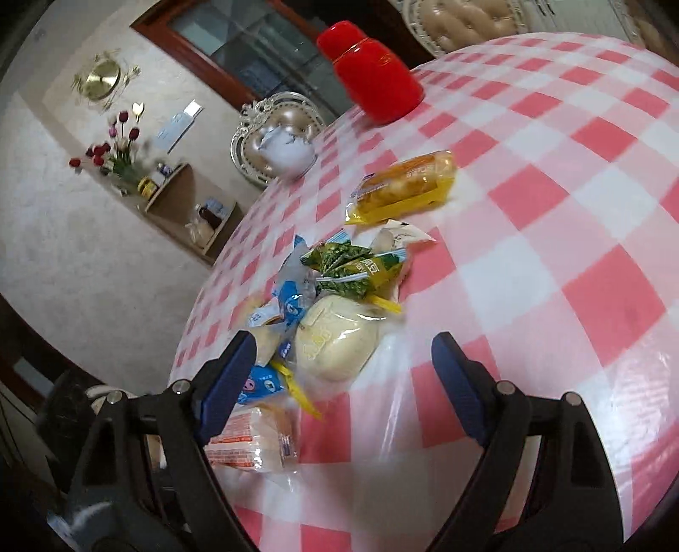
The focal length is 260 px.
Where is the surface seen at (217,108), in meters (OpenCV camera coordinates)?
(-0.700, -0.884, 1.151)

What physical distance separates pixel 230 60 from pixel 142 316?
1683mm

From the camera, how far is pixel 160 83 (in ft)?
3.005

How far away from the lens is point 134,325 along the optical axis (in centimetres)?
88.0

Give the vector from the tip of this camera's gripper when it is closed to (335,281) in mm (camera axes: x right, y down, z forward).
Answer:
(-6, -26, 62)

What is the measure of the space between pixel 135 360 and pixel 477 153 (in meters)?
1.417

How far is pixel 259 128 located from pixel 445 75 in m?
1.070

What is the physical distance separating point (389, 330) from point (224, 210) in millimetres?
1272

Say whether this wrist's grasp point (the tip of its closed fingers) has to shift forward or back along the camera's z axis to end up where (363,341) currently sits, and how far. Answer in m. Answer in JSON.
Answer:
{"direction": "forward", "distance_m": 0.048}

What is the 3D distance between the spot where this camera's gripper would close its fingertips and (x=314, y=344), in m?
0.058

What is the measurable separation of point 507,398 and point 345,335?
122 millimetres

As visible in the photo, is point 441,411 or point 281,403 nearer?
point 441,411

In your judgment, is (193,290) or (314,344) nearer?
(314,344)

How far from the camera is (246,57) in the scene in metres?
1.300

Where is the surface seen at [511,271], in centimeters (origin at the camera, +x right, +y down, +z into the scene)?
(10.9, 0.3, 14.4)

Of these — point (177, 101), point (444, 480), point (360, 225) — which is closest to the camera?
point (444, 480)

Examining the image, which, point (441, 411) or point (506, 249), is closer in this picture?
point (441, 411)

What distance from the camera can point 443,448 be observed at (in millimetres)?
112

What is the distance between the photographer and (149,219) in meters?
0.924

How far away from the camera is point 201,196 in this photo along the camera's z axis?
3.967 ft

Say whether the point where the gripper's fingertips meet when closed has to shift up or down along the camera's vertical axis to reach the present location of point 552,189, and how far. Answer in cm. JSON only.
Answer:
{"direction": "up", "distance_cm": 9.5}

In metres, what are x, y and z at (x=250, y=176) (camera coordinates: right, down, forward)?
(-0.497, -0.482, 1.288)

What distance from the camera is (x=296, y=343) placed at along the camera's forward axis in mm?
192

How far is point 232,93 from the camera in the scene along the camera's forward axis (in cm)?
117.1

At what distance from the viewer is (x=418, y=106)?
41.6cm

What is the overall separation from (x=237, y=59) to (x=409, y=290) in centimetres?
197.2

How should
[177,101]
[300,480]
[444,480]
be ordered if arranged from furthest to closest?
[177,101] > [300,480] > [444,480]
